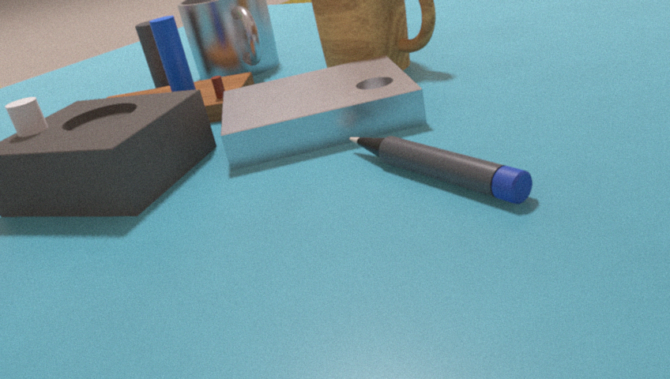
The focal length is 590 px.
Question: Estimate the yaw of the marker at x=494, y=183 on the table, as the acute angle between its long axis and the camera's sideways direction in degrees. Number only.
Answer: 52

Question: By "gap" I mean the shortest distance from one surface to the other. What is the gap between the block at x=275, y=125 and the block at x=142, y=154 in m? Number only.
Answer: 0.009

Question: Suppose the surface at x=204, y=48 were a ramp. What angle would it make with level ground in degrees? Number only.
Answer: 89

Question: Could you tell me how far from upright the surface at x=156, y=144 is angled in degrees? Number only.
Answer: 0

